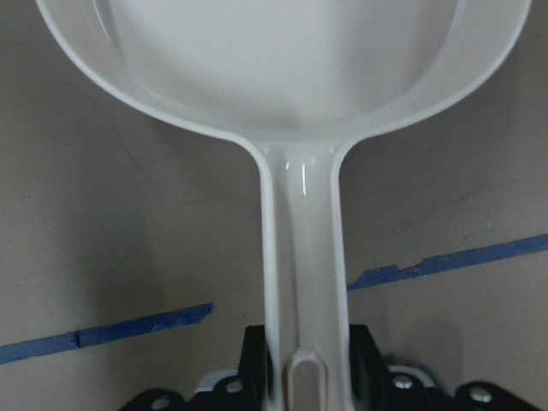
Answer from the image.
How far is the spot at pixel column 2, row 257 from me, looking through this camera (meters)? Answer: 0.218 meters.
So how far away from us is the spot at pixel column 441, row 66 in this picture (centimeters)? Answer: 19.7 centimeters.
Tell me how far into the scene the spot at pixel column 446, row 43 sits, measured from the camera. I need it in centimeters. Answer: 20.1 centimeters.
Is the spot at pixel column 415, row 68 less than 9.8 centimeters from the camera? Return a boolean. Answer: False
